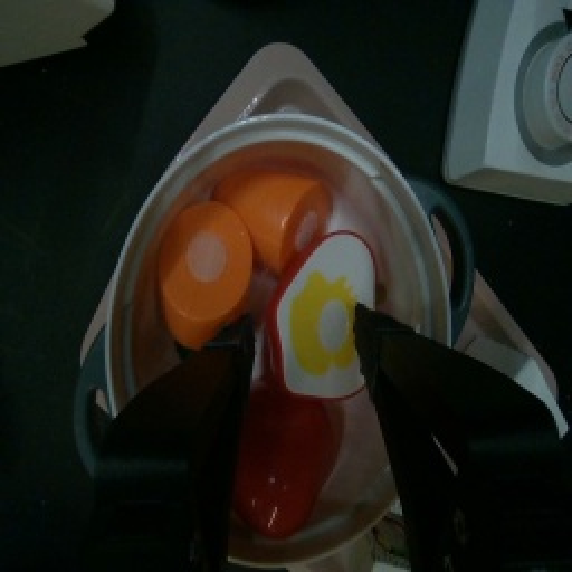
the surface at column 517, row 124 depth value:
0.16 m.
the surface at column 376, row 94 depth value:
0.17 m.
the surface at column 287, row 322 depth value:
0.14 m.
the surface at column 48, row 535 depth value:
0.17 m.
